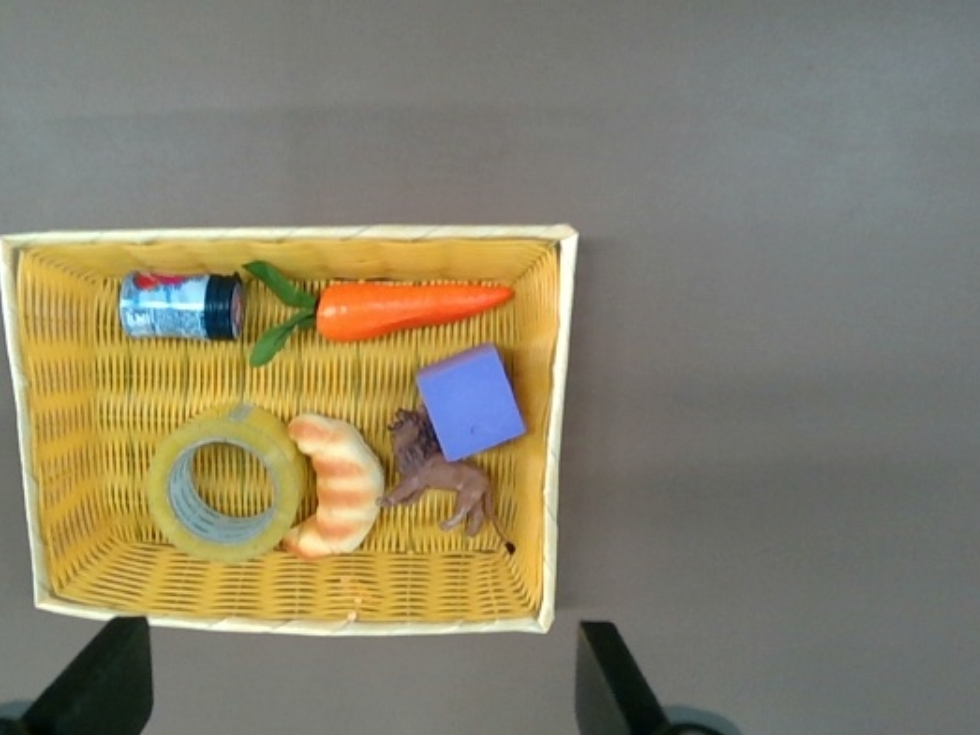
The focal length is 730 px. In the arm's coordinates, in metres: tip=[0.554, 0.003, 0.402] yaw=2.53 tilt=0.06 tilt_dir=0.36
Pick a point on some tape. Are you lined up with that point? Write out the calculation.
Tape: pixel (195, 525)
Going straight down, the gripper lands at: (414, 375)
Error right in the image ≈ -0.166 m
Error up in the image ≈ -0.113 m
Image right, in the arm's axes = (cos(yaw), sin(yaw)) = (cos(2.53), sin(2.53)) = (-0.819, 0.574)
Image up, in the arm's axes = (-sin(yaw), cos(yaw)) = (-0.574, -0.819)
Move = error right * image right + error up * image up = -0.166 * (-0.819, 0.574) + (-0.113) * (-0.574, -0.819) = (0.201, -0.003) m
New position = tip + move = (0.554, 0.003) + (0.201, -0.003) = (0.755, 0.000) m
Length of the move = sqrt(0.201^2 + (-0.003)^2) = 0.201 m
Lined up (within 0.02 m)? 0.201 >= 0.02, so no
